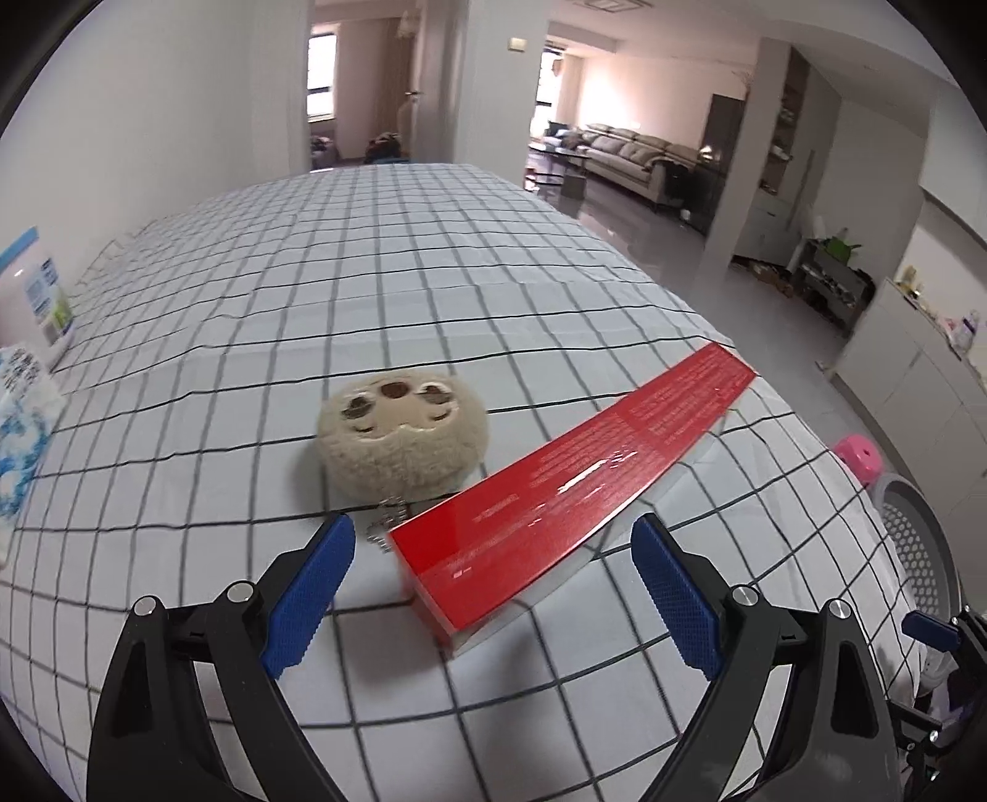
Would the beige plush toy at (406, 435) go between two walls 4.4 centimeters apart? no
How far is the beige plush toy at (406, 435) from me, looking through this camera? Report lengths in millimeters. 144
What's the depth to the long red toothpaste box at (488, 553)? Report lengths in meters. 0.102
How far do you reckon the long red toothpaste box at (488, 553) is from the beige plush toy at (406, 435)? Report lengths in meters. 0.061
